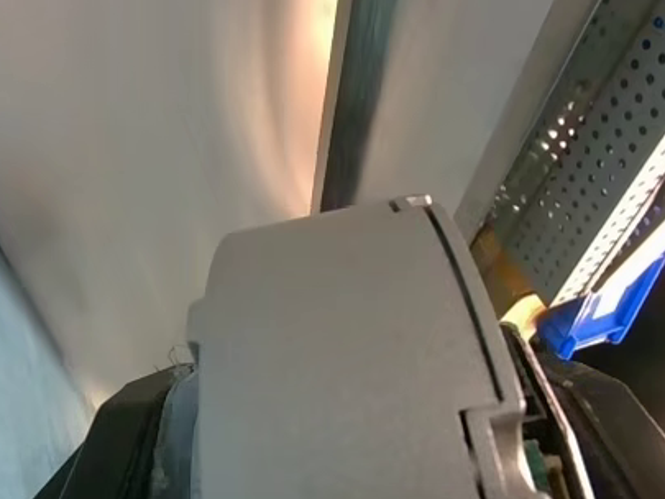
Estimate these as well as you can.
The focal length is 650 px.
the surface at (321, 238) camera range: 8.6 centimeters
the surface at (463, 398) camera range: 6.8 centimeters
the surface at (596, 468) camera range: 7.1 centimeters
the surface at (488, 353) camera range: 7.1 centimeters
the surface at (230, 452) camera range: 6.6 centimeters
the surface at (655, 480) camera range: 6.8 centimeters
